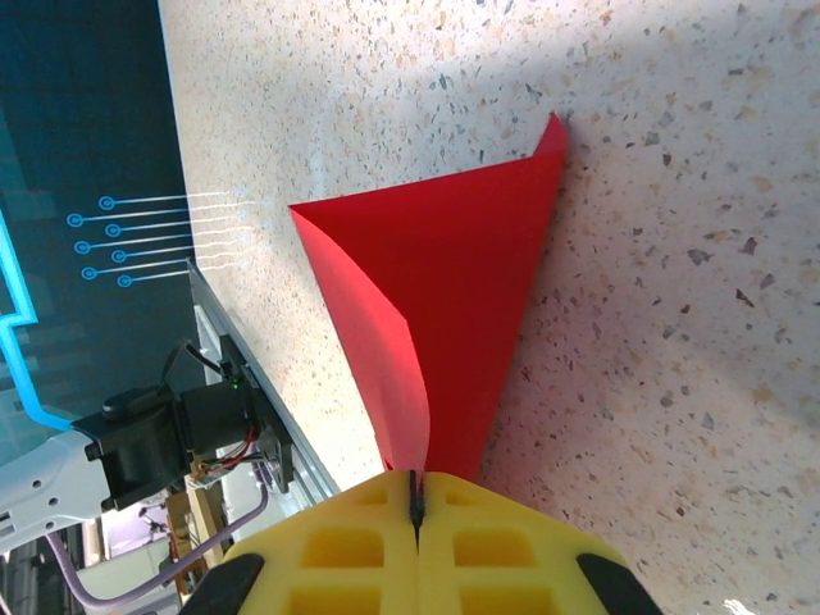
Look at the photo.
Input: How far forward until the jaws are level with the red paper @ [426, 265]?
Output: 41 mm
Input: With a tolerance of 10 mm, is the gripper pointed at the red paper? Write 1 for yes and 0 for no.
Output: 0
